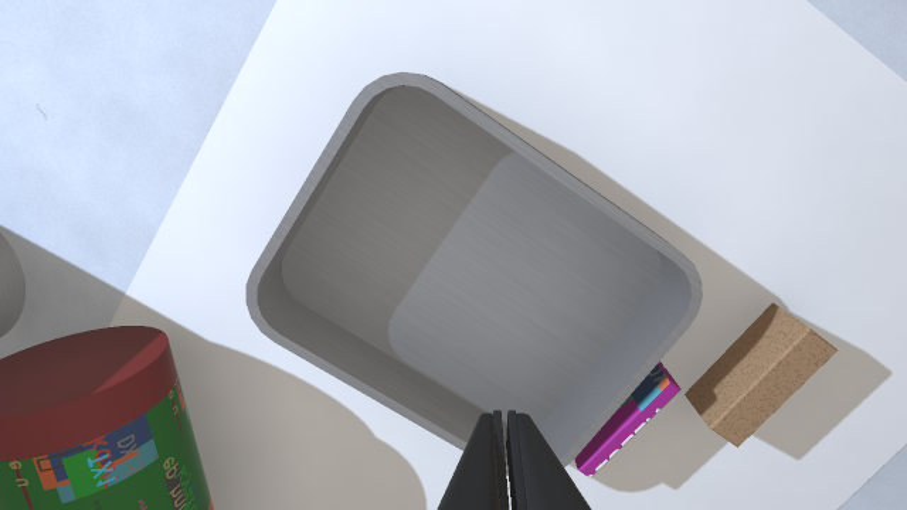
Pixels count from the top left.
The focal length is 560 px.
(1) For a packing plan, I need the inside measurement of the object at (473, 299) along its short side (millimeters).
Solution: Around 99mm
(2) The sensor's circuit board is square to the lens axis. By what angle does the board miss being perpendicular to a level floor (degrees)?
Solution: Around 73 deg
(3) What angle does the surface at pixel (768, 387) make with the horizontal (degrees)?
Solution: Around 0 deg
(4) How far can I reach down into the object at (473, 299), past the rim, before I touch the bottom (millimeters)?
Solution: Around 29mm
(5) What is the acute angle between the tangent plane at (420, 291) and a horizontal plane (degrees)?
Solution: Around 0 deg
